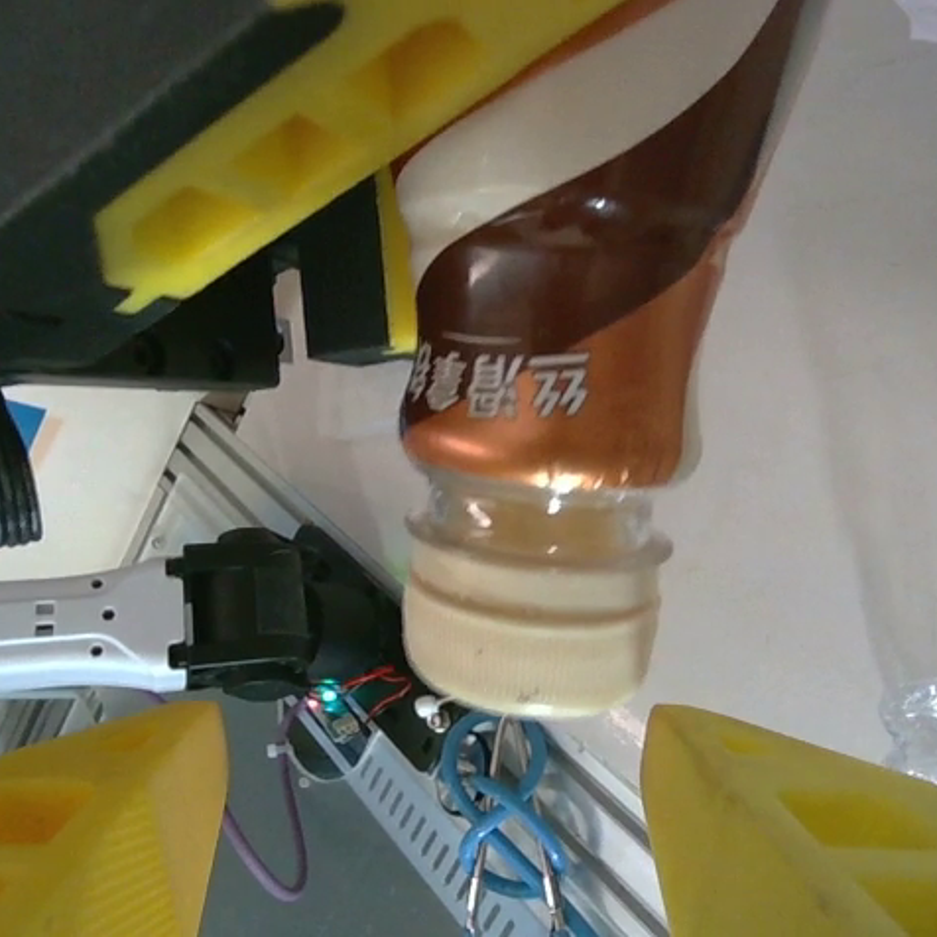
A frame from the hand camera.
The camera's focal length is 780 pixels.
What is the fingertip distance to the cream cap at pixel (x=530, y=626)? 2.7 centimetres
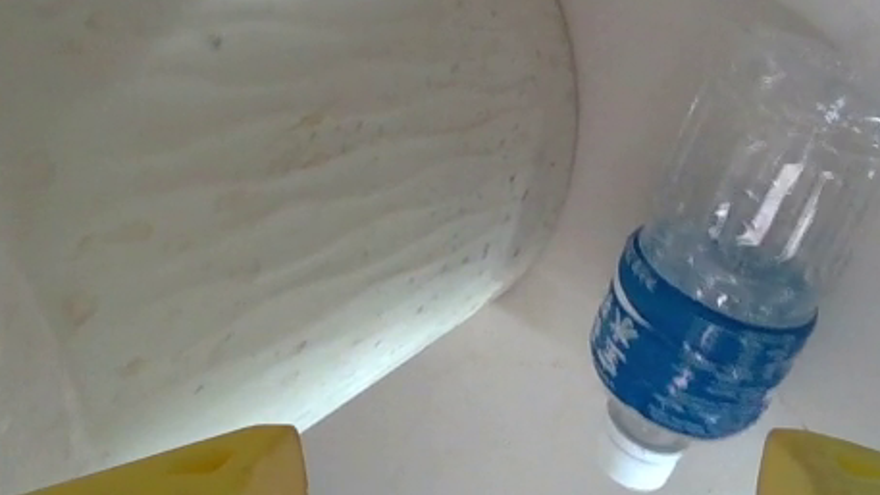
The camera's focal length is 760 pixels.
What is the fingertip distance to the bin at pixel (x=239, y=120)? 10.9 centimetres
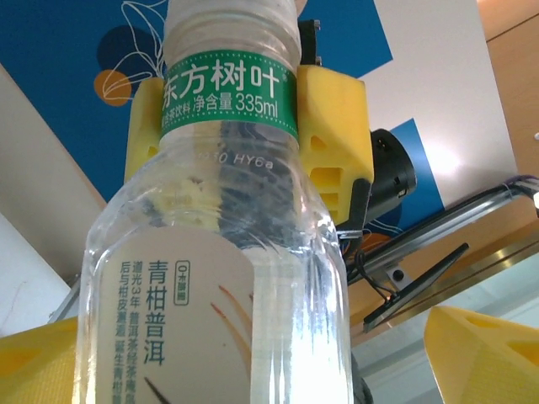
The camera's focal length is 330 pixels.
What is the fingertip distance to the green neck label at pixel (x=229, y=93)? 6.3 centimetres
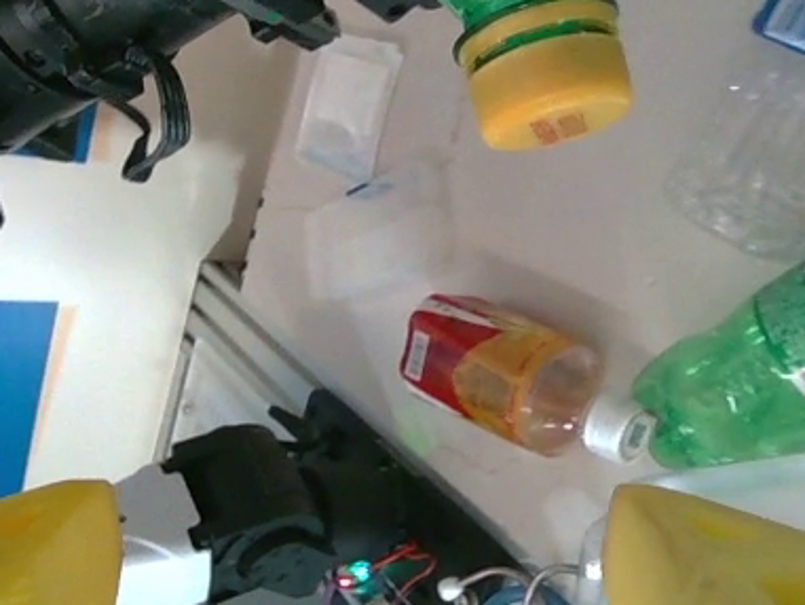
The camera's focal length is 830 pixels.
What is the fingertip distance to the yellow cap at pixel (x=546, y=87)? 8.8 centimetres
